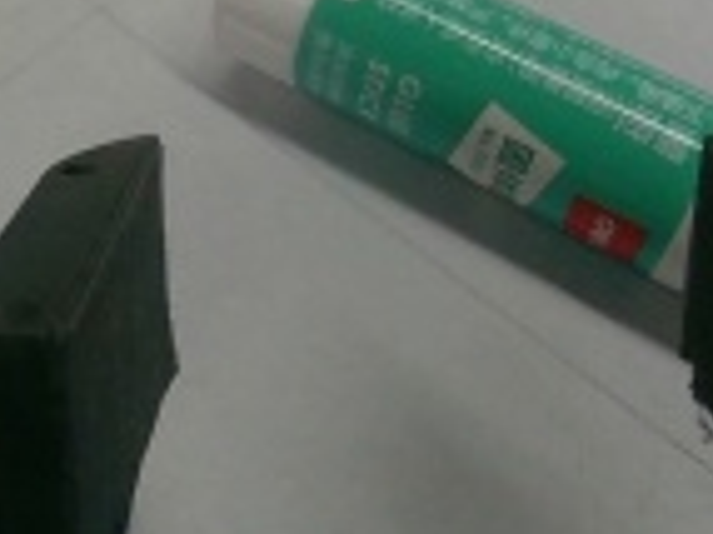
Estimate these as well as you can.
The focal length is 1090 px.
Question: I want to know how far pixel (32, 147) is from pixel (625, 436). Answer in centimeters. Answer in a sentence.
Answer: The segment joining pixel (32, 147) and pixel (625, 436) has a length of 9.4 centimeters.

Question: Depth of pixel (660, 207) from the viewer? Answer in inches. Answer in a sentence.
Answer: Seen from the camera, pixel (660, 207) lies at a depth of 5.5 inches.

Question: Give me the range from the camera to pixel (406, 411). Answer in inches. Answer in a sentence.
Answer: Along the camera's viewing axis, pixel (406, 411) is 5.7 inches out.

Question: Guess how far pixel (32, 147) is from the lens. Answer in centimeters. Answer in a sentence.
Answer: The range from the camera to pixel (32, 147) is 16.0 centimeters.

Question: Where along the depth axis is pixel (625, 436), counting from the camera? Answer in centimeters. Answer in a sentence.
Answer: The range from the camera to pixel (625, 436) is 14.6 centimeters.

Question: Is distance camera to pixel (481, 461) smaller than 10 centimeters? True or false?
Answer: false

